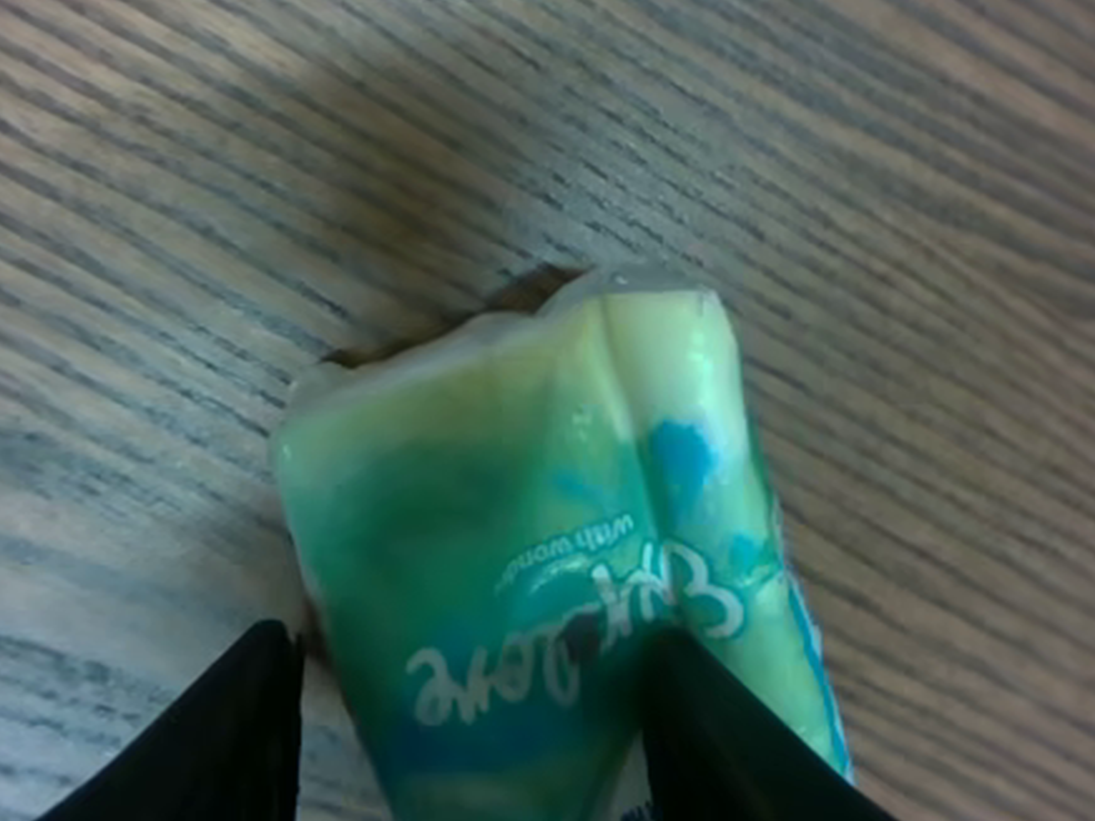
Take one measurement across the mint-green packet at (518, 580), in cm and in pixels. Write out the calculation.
True size ≈ 5.0 cm
Edge pixels: (325, 635), (777, 508)
Apparent size = √((777 − 325)² + (635 − 508)²) = 470 px
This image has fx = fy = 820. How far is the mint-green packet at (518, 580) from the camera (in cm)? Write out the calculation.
Depth = focal length × true size / apparent size = 820 × 5.0 / 470 = 8.7 cm
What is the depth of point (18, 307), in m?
0.096
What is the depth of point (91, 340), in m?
0.098
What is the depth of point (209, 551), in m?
0.101
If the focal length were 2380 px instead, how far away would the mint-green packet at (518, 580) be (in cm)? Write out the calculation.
Depth = focal length × true size / apparent size = 2380 × 5.0 / 470 = 25.3 cm
